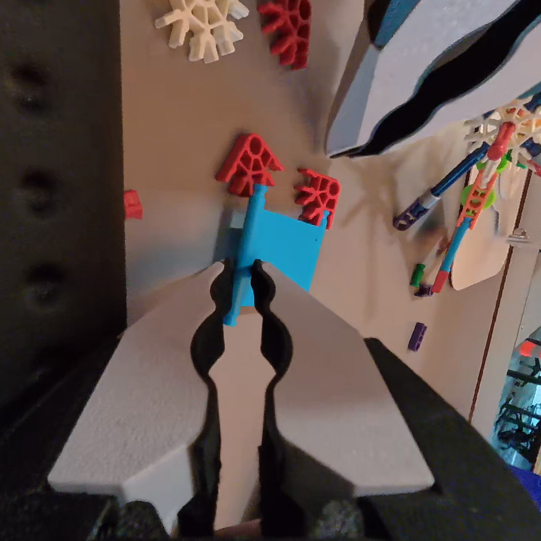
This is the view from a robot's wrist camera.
[request] Measured from the camera, is the red connectors seen at x=250, y=165 farther than pixel x=130, y=335?
[reply] yes
[request] Pixel x=199, y=236 vs pixel x=439, y=500: is the first one farther from the camera?
[reply] yes
[request] How much more distant than pixel x=34, y=161 is pixel x=201, y=82? Tell me briefly.
[reply] Looks like 51mm.
[request] Compute the depth of pixel x=145, y=147 in camera coordinates. Tell me briefly.
[reply] 128mm from the camera.
[request] Compute the norm of the vector from the red connectors seen at x=250, y=165 to pixel x=130, y=335. Tell me briefly.
[reply] Around 88mm.
